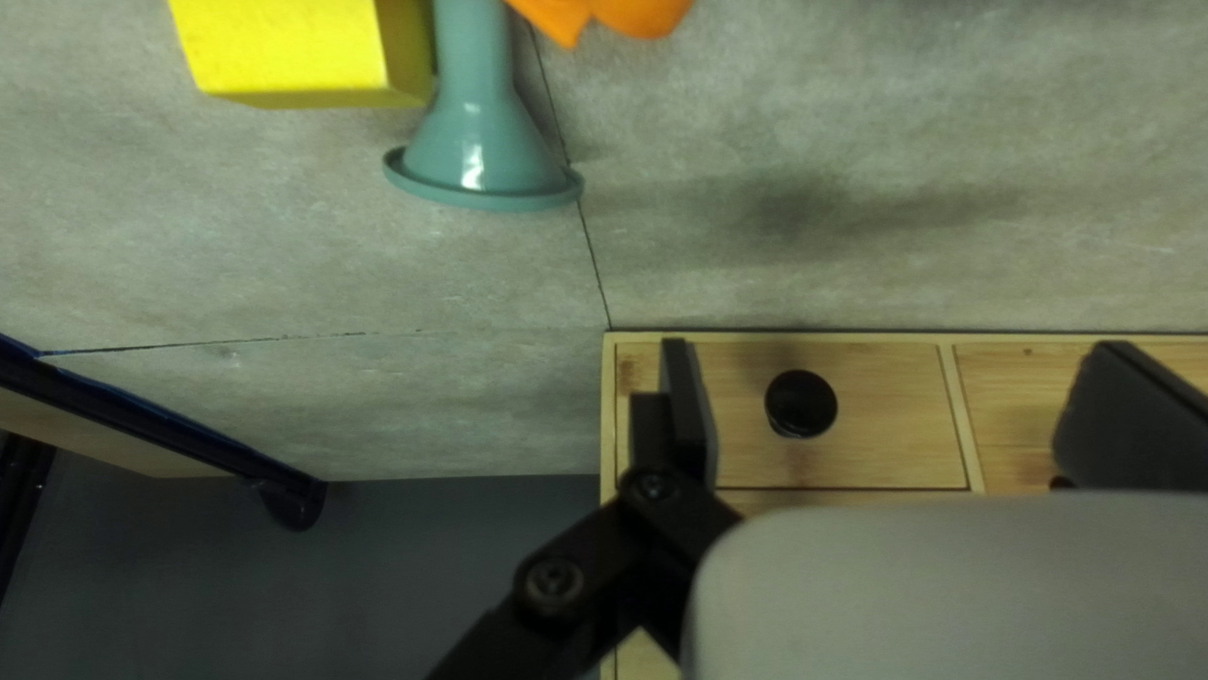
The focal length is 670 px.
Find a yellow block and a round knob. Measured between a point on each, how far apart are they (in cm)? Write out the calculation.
Yellow block: pixel (295, 51), depth: about 13.0 cm
Round knob: pixel (801, 404), depth: about 28.7 cm
Difference in the image plane: about 16.6 cm
Depth difference = 28.7 - 13.0 = 15.7 cm
Distance = sqrt(difference in the image plane^2 + depth difference^2) = sqrt(16.6^2 + 15.7^2) = 22.8 cm
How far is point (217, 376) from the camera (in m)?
0.39
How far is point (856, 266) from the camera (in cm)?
27.7
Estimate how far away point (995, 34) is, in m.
0.17
